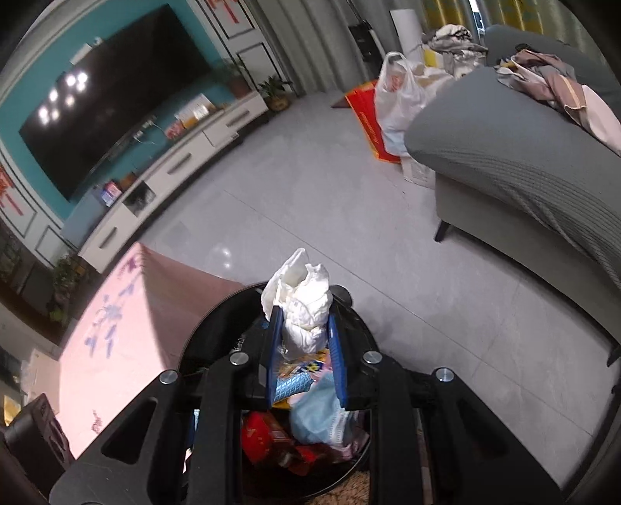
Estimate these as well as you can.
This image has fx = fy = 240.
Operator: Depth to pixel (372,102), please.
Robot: 75.7 centimeters
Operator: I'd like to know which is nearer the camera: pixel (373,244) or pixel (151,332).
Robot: Pixel (151,332)
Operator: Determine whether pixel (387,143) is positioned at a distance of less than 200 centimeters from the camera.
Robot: Yes
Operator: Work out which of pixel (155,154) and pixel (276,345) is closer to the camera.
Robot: Pixel (276,345)
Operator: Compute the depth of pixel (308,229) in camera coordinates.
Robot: 89.4 centimeters
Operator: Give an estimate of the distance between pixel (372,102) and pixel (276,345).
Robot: 93.9 centimeters
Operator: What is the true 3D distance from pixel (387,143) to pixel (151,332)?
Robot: 86.1 centimeters
